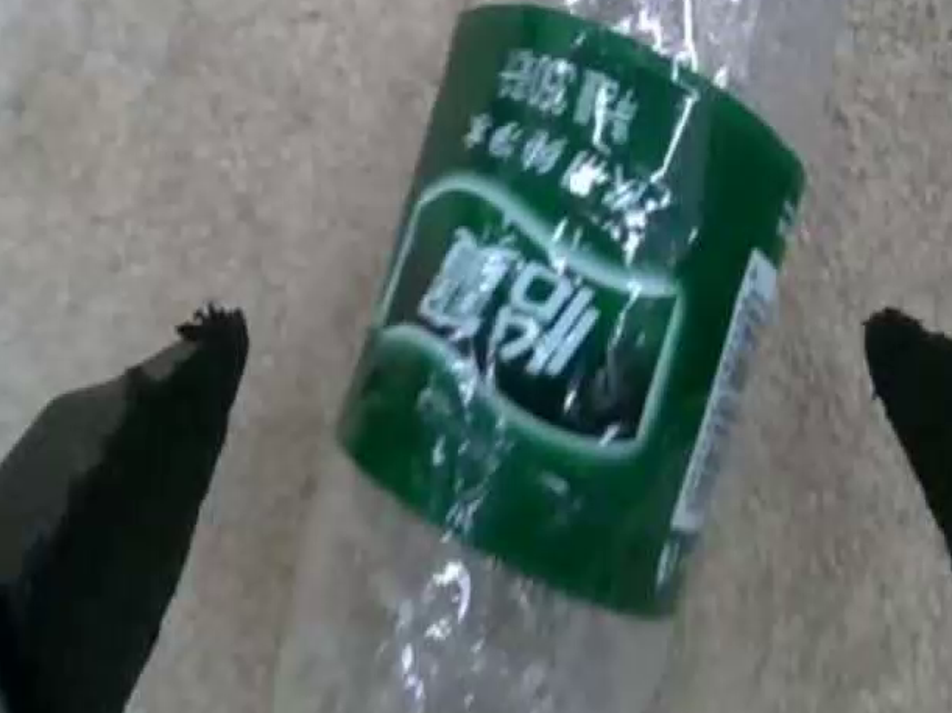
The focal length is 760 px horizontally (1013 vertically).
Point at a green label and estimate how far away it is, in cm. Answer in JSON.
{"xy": [544, 397], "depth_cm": 8.9}
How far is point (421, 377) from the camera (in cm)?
9.3
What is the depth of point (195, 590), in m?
0.139
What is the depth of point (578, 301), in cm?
8.9
